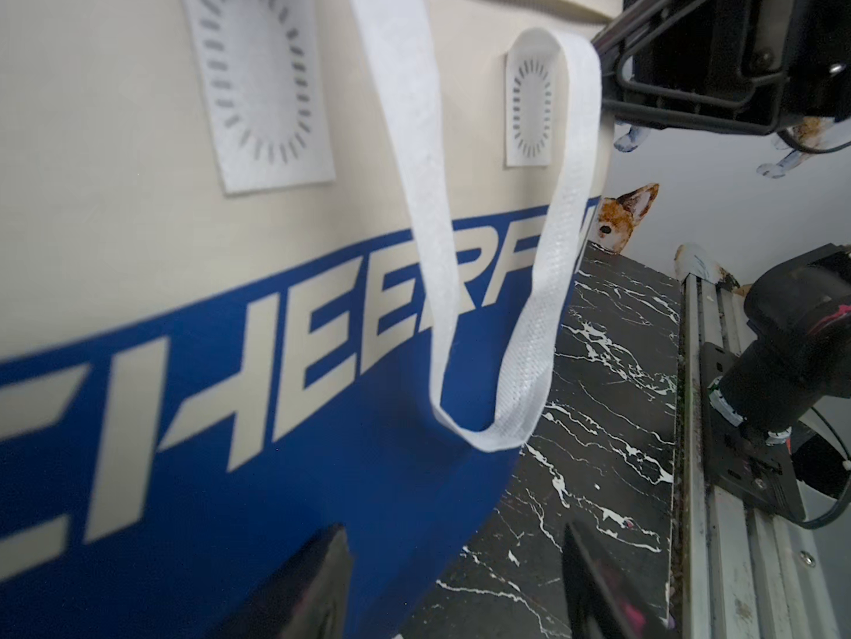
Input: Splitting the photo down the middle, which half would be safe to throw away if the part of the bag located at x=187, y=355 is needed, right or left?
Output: right
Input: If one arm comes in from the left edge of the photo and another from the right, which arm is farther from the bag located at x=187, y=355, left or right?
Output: right
